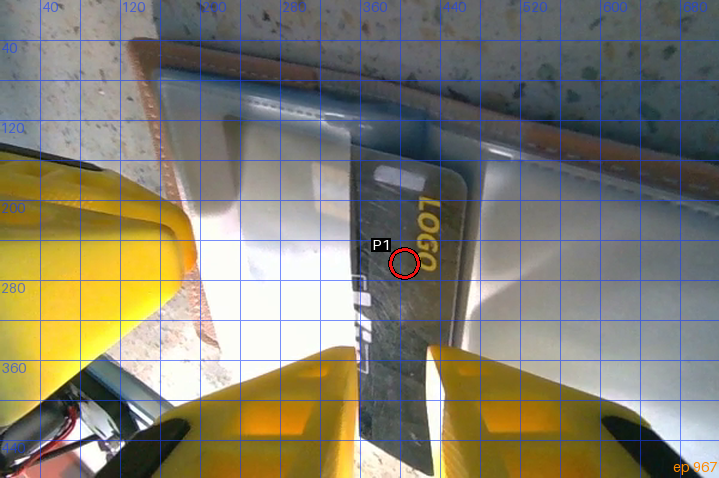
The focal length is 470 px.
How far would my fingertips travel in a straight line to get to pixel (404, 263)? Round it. Approx. 2 cm.
